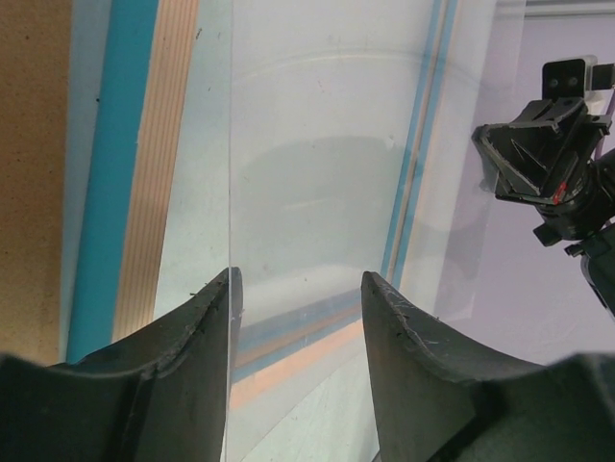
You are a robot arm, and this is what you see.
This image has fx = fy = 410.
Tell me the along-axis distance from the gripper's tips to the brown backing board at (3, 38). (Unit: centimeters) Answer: I'd say 1.5 centimeters.
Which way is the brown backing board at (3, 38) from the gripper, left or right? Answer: The answer is left.
